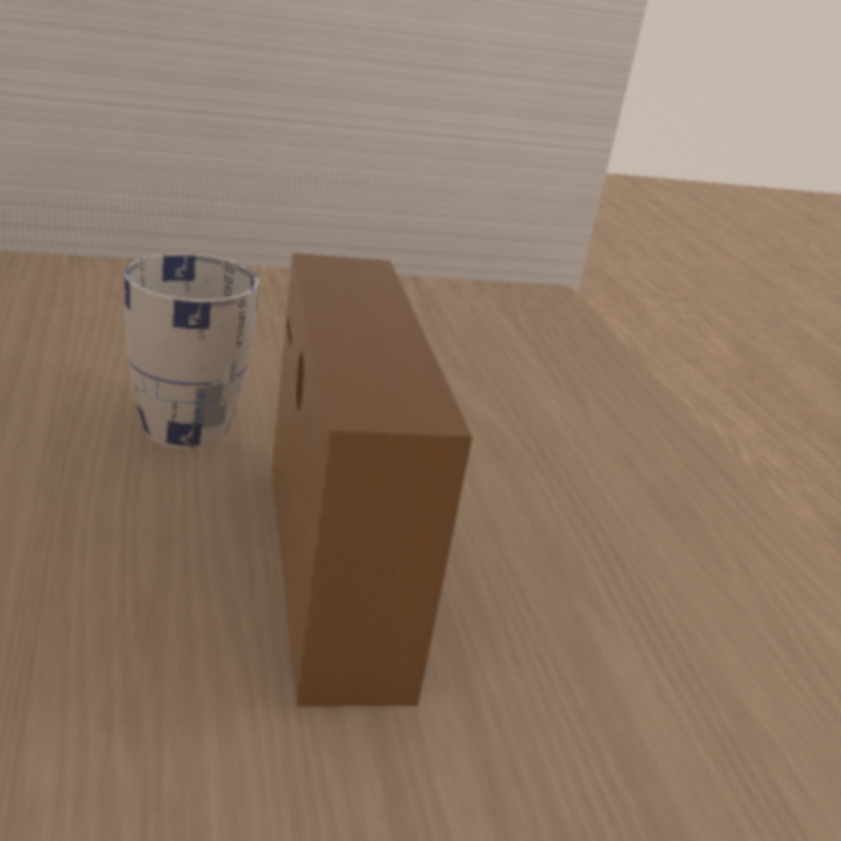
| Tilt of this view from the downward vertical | 63 degrees |
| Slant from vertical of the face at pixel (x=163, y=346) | 4 degrees |
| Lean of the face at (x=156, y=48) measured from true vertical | 0 degrees |
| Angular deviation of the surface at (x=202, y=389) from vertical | 8 degrees |
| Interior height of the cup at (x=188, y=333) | 107 mm |
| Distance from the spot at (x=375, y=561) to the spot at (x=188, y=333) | 243 mm |
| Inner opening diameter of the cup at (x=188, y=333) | 81 mm |
